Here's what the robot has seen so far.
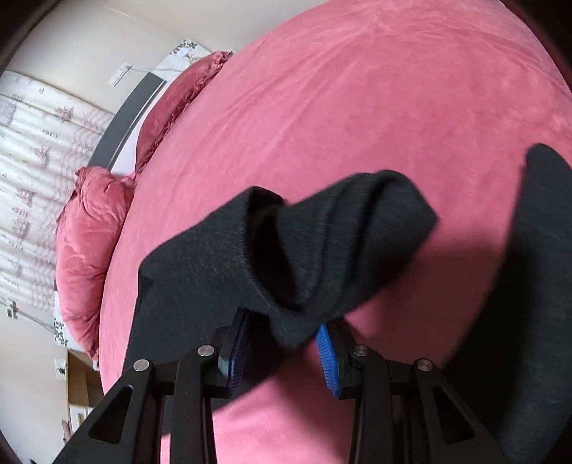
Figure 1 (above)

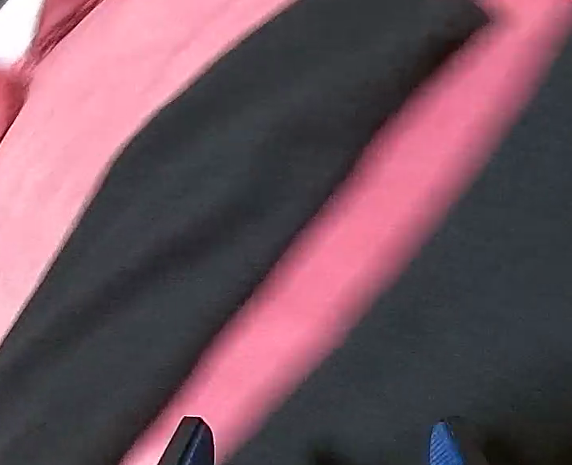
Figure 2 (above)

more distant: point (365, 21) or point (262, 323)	Point (365, 21)
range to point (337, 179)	233 millimetres
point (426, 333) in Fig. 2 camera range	166 millimetres
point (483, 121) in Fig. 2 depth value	204 millimetres
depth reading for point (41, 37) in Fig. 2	1068 millimetres
